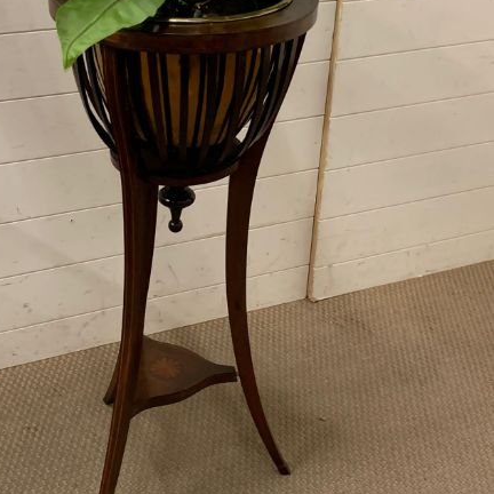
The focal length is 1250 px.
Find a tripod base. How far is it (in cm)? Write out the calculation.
Location: (172, 375)
Edges: (110, 387), (233, 367)
Size in the image = √((233 − 110)² + (387 − 367)²) = 125 px
Real size ≈ 22.5 cm
Distance = focal length × real size ÷ size in the image = 1250 × 22.5 ÷ 125 = 225.0 cm
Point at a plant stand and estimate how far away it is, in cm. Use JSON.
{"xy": [174, 157], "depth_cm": 187.9}
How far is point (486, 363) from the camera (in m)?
2.607
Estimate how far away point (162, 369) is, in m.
2.260
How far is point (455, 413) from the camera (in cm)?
246.2
